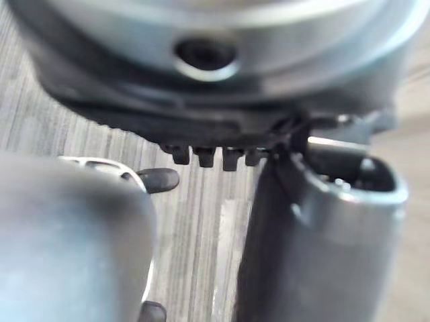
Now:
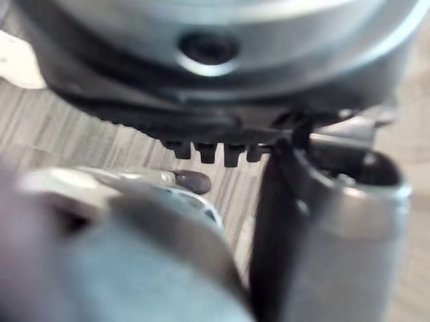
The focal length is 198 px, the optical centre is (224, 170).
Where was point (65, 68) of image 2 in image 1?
on the gripper
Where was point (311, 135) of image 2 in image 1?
moved
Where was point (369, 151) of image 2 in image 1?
on the gripper
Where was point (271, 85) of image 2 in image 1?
moved
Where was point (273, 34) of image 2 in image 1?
moved
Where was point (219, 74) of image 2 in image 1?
moved
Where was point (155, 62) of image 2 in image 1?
moved
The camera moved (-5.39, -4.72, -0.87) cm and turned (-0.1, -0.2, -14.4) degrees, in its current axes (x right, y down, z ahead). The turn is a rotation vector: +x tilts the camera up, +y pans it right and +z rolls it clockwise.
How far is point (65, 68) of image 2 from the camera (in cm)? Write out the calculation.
Same point in image 1: it moves with the camera, so can't triangulate
Estimated depth ≈ 4.8 cm
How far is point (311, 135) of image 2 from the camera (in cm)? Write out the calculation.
Same point in image 1: it moved, so can't triangulate
Estimated depth ≈ 5.4 cm
